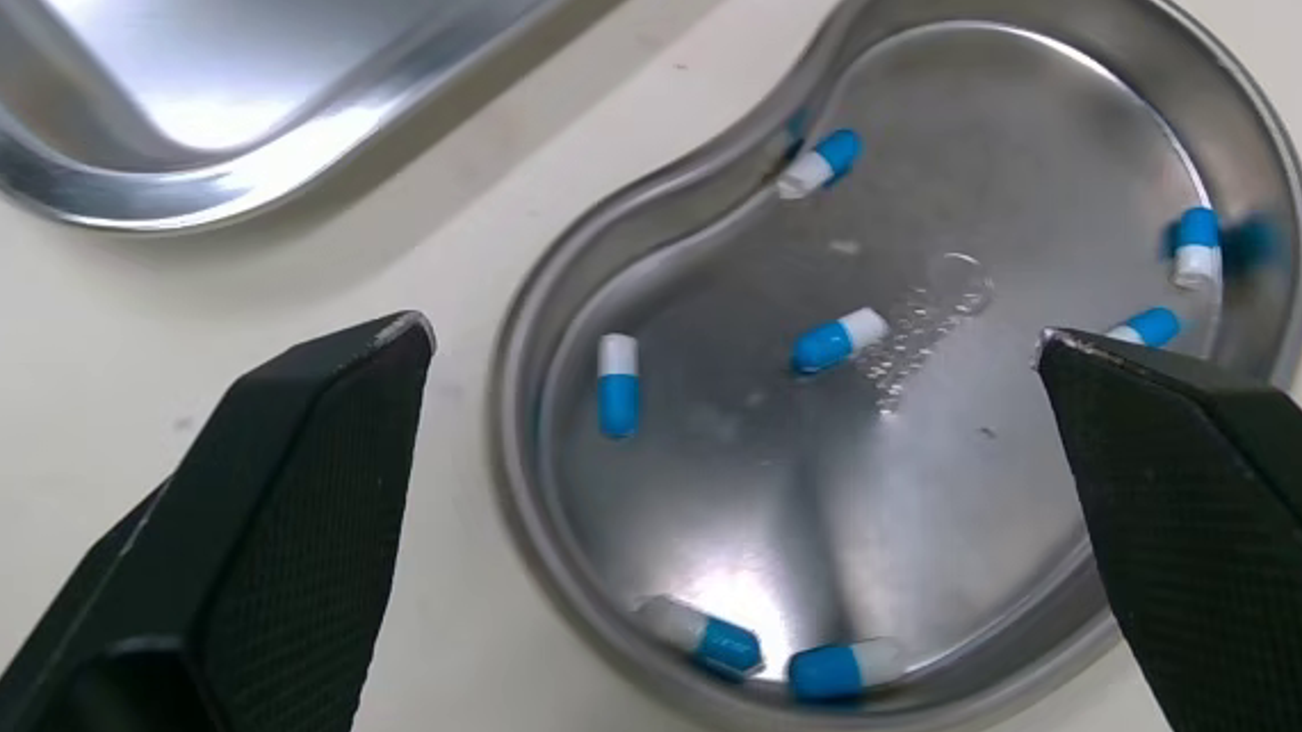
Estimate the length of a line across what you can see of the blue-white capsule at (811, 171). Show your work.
Physical size ≈ 2.2 cm
Edge pixels: (780, 192), (860, 139)
Size in pixels = sqrt((860 - 780)^2 + (192 - 139)^2) = 96 px
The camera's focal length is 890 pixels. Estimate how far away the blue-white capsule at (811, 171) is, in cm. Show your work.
Depth = focal length * physical size / size in pixels = 890 * 2.2 / 96 = 20.4 cm
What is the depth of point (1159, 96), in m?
0.212
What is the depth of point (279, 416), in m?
0.069
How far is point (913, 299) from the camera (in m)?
0.194
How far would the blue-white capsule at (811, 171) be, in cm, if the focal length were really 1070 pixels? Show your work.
Depth = focal length * physical size / size in pixels = 1070 * 2.2 / 96 = 24.5 cm
